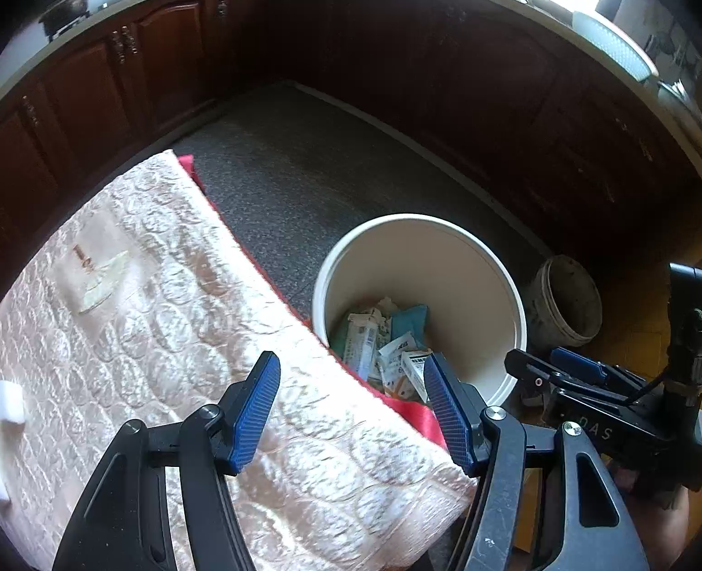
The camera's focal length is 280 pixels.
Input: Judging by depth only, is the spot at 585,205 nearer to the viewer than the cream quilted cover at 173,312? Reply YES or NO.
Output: NO.
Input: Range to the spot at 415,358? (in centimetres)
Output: 42.8 centimetres.
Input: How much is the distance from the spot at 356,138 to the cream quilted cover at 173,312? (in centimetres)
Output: 118.9 centimetres.
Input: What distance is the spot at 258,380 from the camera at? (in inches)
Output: 3.8 inches.
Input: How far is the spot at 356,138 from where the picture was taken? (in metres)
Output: 1.145 metres.
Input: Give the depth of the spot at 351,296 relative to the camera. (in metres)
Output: 0.472 metres.
